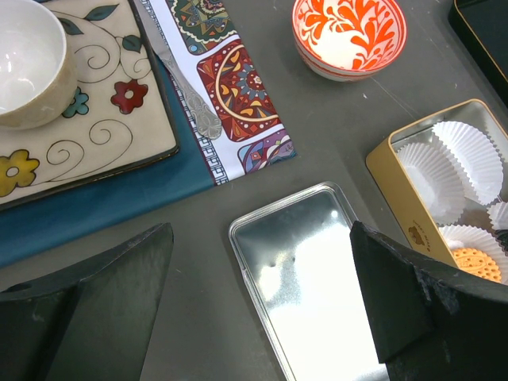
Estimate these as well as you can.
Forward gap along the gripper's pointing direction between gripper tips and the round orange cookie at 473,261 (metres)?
0.054

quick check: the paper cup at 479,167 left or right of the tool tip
right

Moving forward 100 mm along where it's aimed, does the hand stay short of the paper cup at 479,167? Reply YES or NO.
YES

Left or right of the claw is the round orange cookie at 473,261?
right

